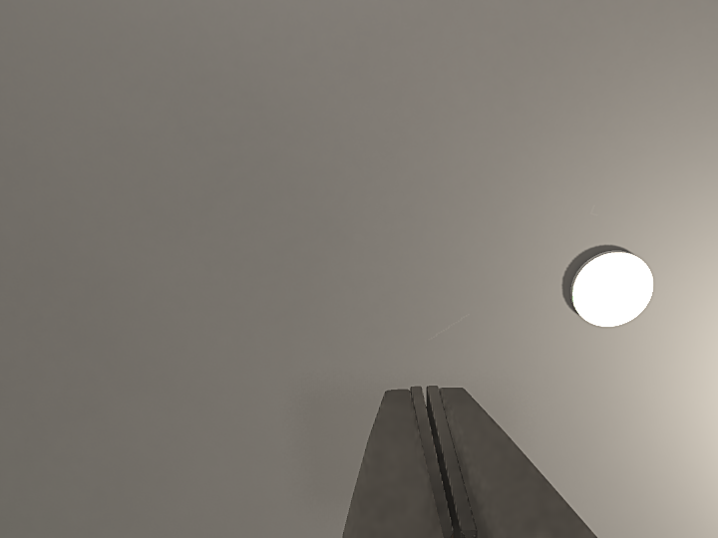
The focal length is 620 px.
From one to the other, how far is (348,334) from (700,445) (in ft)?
0.425

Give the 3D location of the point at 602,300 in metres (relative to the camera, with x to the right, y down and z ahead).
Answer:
(0.076, 0.010, 0.195)

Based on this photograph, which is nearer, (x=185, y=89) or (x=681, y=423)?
(x=185, y=89)

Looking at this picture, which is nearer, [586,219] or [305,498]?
[586,219]

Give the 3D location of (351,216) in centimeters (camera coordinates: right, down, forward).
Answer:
(-0.2, -1.6, 18.7)

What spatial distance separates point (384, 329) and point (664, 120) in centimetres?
10.3

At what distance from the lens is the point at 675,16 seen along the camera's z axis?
0.552ft

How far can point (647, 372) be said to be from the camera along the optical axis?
20.6 cm

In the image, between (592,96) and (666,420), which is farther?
(666,420)

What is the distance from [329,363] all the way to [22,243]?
0.102m

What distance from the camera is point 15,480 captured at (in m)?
0.220

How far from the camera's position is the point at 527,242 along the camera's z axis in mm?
190

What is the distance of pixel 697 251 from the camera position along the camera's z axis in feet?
0.628

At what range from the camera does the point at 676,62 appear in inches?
6.78

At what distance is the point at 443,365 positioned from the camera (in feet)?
0.672

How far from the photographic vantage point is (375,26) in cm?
16.9

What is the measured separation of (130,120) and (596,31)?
0.132 meters
